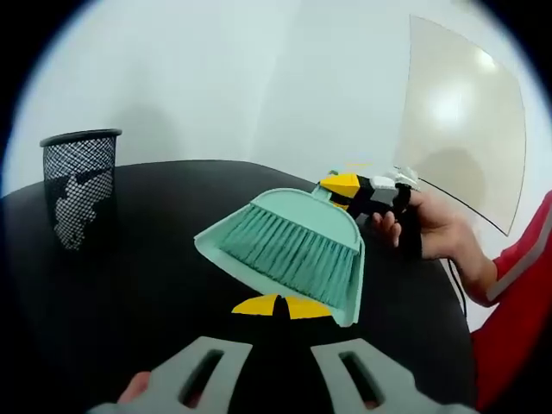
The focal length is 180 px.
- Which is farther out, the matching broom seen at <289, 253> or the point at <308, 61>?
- The point at <308, 61>
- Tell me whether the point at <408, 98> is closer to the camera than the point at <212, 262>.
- No
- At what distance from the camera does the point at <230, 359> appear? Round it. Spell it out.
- Five centimetres
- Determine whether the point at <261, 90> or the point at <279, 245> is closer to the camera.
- The point at <279, 245>
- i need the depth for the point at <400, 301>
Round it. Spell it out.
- Fourteen centimetres
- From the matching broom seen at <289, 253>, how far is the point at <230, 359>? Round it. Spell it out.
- Nine centimetres
